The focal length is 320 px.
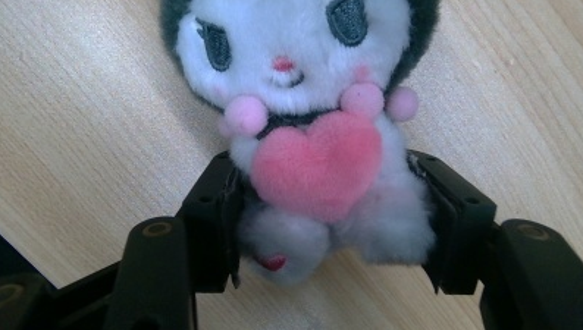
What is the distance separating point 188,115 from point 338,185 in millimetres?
69

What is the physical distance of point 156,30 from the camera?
11.2 centimetres

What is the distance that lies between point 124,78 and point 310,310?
0.376 ft

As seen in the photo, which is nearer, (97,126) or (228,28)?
(228,28)

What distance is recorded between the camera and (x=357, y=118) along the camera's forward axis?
0.073 m

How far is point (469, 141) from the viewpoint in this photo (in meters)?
0.124

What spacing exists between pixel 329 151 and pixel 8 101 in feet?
0.385

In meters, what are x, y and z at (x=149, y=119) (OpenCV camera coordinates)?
(-0.052, -0.017, 0.116)

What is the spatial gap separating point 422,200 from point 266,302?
8.0cm

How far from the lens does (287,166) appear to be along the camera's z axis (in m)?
0.073

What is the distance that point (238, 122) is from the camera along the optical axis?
0.076 meters

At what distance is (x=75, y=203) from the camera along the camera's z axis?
0.120 meters

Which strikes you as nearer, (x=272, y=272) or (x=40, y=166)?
(x=272, y=272)

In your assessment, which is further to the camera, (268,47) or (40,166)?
(40,166)

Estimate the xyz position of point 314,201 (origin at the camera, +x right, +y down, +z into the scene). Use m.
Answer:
(0.005, 0.008, 0.074)

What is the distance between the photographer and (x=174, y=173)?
120mm

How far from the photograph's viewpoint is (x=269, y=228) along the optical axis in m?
0.079

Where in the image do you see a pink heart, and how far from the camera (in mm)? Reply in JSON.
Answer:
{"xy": [317, 166], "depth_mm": 72}

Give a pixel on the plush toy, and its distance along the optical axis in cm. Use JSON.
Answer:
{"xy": [309, 125], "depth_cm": 7.6}
